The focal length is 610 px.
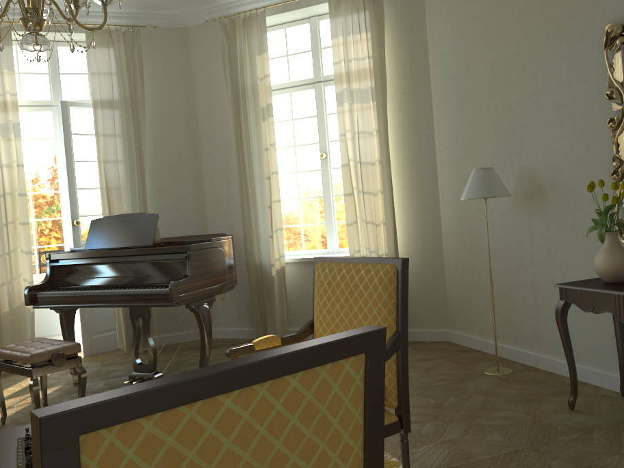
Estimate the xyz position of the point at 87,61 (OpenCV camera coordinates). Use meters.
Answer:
(-2.48, -1.91, 6.67)

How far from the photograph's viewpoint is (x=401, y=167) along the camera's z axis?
5.85 metres

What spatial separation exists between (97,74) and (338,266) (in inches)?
171

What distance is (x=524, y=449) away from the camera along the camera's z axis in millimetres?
3186

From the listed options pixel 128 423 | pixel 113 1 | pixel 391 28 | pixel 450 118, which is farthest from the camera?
pixel 391 28

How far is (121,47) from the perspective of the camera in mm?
6344

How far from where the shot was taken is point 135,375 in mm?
5137

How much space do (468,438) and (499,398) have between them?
2.37 feet

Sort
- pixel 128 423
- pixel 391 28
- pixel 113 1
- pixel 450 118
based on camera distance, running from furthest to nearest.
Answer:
pixel 391 28 → pixel 450 118 → pixel 113 1 → pixel 128 423

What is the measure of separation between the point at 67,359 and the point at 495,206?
3.48 m

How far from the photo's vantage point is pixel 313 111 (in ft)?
21.4

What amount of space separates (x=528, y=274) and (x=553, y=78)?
147 cm

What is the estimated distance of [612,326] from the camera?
13.1 ft

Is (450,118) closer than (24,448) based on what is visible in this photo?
No

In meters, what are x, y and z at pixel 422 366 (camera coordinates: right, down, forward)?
(0.90, 1.08, 4.96)

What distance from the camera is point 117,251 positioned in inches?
191

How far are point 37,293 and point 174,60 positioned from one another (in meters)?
3.05

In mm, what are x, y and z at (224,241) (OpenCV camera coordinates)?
(-718, 59, 4991)

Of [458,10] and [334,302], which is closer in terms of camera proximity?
[334,302]

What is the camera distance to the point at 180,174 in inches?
265

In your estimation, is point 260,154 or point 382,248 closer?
point 382,248

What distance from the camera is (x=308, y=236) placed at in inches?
262

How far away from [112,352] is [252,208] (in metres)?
2.17
